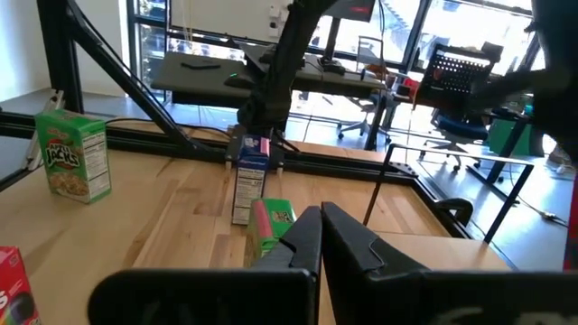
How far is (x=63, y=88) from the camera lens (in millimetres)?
525

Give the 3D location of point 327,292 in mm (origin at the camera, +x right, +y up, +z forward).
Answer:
(42, -163, 364)

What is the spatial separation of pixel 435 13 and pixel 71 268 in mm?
4073

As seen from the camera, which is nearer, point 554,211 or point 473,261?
point 473,261

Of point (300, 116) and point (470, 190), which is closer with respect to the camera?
point (470, 190)

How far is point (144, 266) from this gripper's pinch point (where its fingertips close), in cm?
32.4

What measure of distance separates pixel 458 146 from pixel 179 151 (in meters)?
3.73

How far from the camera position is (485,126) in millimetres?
3387

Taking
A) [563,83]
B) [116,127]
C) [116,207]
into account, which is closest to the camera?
[563,83]

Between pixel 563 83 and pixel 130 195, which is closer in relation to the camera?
pixel 563 83

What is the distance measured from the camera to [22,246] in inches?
13.46

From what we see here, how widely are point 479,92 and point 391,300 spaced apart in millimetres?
220

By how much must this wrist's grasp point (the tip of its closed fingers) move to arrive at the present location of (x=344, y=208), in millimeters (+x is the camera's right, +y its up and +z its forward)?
(84, -66, 437)

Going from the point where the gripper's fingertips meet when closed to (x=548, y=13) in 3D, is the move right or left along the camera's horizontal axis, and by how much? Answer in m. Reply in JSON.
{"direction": "right", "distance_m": 0.180}

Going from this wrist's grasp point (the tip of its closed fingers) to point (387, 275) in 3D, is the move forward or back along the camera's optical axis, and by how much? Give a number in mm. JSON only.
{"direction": "back", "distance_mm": 56}

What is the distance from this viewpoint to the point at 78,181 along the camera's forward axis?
0.41m

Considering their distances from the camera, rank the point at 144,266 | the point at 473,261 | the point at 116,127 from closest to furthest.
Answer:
the point at 144,266
the point at 473,261
the point at 116,127

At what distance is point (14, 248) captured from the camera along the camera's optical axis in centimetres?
20.1

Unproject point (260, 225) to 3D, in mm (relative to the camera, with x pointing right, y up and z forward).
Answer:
(-30, -58, 270)

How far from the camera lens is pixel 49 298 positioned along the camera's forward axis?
0.962ft

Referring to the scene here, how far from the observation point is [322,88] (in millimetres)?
1031

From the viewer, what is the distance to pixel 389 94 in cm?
238.3

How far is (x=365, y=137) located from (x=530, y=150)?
7.735 ft

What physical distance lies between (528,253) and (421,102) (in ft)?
4.37

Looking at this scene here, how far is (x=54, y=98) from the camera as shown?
0.52 m

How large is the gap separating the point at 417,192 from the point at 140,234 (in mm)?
549

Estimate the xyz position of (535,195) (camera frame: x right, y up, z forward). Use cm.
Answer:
(254.3, -34.5, 305.0)
